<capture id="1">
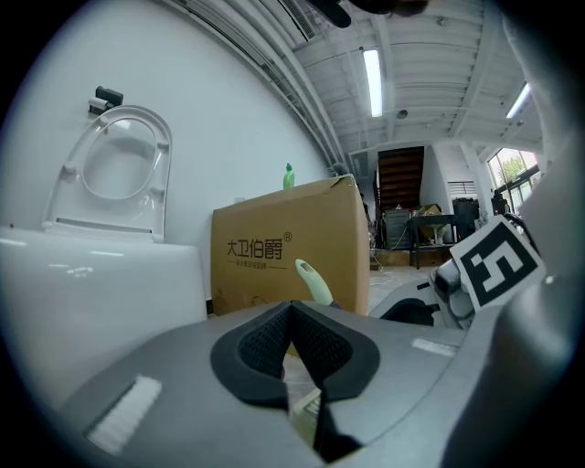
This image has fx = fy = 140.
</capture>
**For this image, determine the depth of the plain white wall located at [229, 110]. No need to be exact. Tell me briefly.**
Estimated at 86 centimetres.

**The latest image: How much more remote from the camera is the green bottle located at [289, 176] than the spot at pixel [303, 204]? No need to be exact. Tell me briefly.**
Approximately 22 centimetres.

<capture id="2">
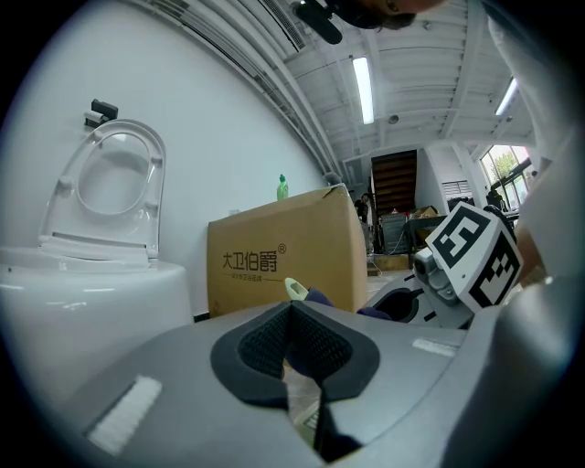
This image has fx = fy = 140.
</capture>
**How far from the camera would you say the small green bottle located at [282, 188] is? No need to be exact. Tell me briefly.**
It's about 68 centimetres away.

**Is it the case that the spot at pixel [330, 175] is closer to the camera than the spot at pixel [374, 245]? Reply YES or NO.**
YES

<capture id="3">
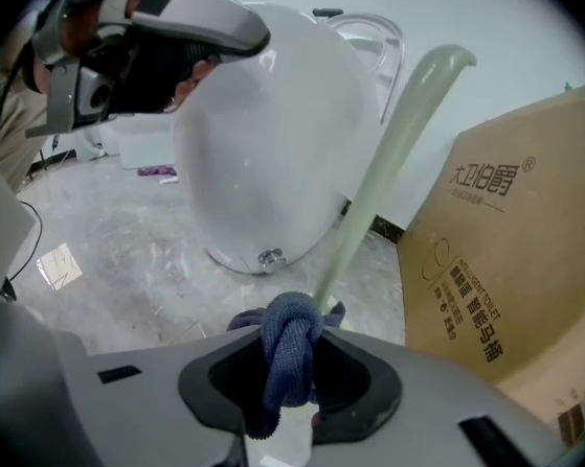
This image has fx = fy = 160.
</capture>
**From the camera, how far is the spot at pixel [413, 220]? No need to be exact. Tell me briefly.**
66 centimetres.

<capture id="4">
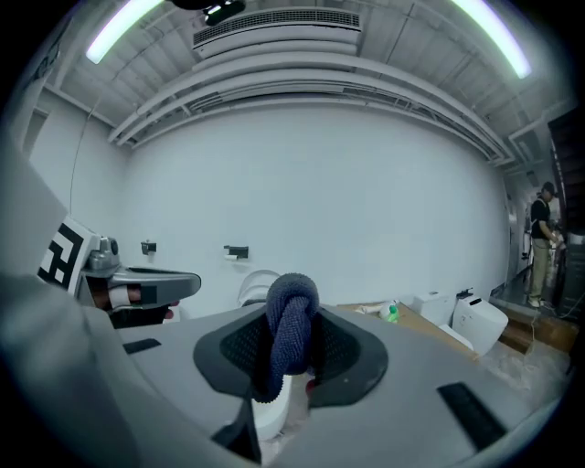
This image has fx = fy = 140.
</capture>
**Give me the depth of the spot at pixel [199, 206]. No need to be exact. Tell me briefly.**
The spot at pixel [199, 206] sits about 108 centimetres away.

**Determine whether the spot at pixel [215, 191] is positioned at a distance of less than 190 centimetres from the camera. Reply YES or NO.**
YES

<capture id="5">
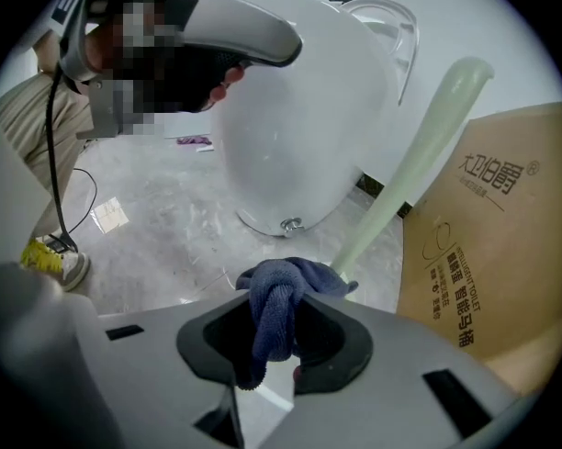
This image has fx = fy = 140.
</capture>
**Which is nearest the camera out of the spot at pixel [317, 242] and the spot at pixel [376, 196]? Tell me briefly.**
That's the spot at pixel [317, 242].

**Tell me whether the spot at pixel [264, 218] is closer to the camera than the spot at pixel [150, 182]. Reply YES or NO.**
YES

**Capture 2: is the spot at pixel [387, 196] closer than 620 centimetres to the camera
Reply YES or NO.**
YES

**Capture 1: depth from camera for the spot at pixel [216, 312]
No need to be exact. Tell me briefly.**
Estimated at 70 centimetres.

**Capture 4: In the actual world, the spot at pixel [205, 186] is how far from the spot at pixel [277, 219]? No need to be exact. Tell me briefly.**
75 centimetres or so.

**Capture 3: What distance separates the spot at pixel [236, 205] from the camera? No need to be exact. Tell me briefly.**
Estimated at 22 centimetres.

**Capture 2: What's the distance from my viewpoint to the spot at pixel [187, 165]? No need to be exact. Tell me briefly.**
Its depth is about 68 centimetres.

